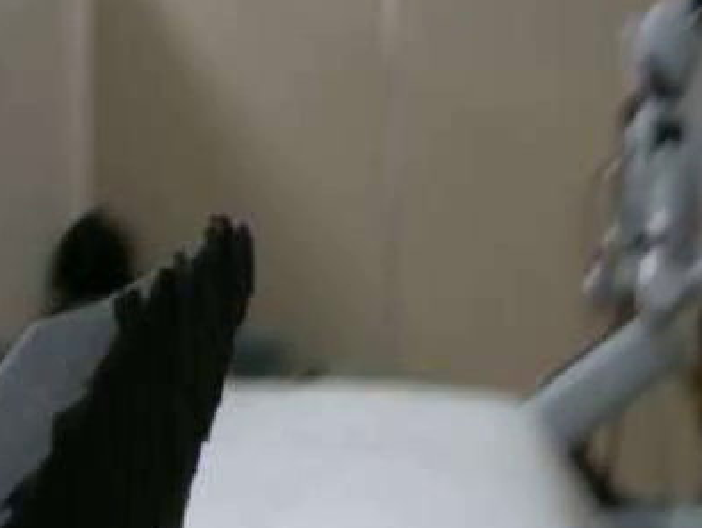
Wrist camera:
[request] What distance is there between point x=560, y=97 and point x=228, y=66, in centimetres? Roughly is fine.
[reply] 139 cm.
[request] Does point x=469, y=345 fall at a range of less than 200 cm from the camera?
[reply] No.
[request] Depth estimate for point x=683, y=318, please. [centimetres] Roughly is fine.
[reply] 204 cm.
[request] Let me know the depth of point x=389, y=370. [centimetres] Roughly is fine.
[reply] 364 cm.
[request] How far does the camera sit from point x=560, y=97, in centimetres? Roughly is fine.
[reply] 348 cm.
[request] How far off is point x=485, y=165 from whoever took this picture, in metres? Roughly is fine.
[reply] 3.57 m.
